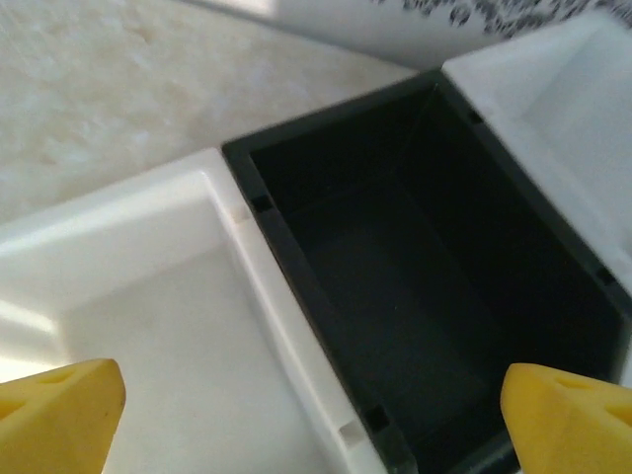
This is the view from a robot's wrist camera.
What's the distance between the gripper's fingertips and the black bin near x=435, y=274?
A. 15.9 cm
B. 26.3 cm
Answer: A.
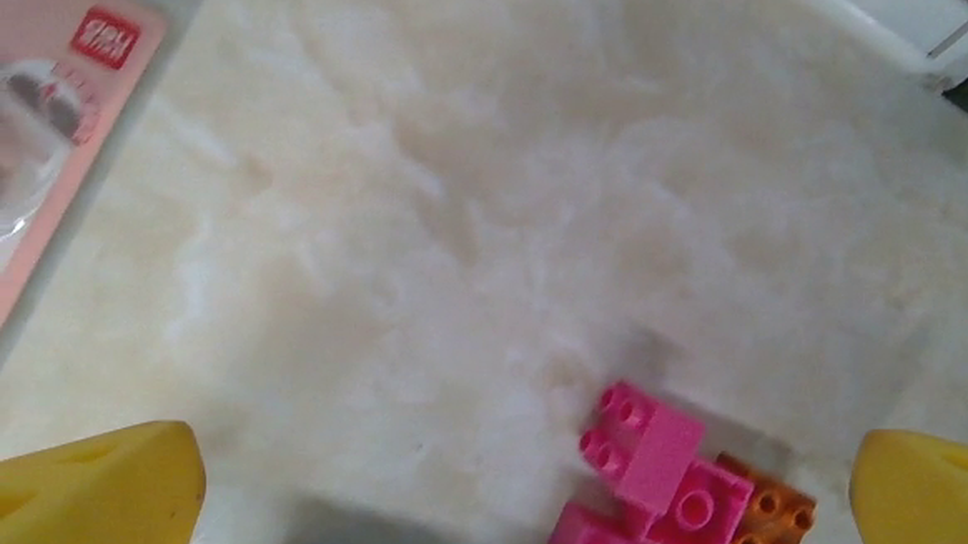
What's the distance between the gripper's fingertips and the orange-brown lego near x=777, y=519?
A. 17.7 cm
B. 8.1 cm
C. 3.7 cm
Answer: A.
